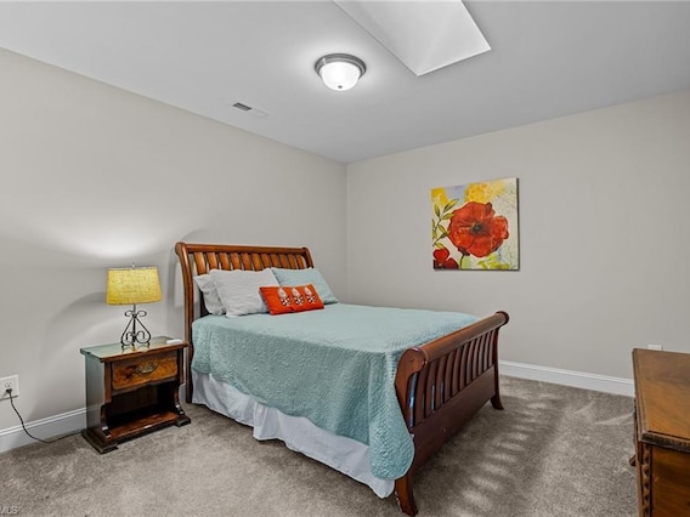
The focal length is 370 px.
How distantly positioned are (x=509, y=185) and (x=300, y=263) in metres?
2.33

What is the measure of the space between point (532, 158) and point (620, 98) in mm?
791

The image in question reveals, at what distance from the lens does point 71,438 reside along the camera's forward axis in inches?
98.4

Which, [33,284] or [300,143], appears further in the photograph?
[300,143]

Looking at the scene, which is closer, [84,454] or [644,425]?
[644,425]

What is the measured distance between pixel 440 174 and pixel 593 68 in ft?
5.92

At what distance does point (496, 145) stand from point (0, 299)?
4.17m

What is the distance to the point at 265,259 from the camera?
12.6 feet

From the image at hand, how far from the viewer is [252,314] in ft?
9.85

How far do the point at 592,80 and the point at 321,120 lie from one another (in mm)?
2212

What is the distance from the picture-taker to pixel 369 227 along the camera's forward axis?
481 cm

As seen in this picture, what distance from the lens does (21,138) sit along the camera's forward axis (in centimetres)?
245

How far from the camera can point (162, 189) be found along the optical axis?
3.15m

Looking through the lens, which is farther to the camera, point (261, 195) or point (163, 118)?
point (261, 195)

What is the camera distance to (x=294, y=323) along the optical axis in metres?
2.58

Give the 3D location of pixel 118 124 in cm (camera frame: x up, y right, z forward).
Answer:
(102, -172, 290)

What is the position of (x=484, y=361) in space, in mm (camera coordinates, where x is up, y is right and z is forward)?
(-743, 1008, 2681)

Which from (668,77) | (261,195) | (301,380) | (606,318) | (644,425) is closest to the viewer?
(644,425)

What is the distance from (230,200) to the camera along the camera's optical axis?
3670 millimetres

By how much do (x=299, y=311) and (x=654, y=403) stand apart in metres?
2.44

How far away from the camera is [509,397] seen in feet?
10.3

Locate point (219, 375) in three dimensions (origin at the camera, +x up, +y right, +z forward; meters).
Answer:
(-0.85, -0.91, 2.73)

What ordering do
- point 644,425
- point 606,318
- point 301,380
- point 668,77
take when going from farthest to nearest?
point 606,318 → point 668,77 → point 301,380 → point 644,425
